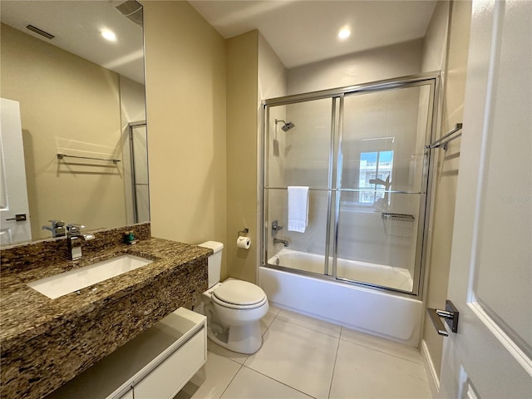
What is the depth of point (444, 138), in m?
1.214
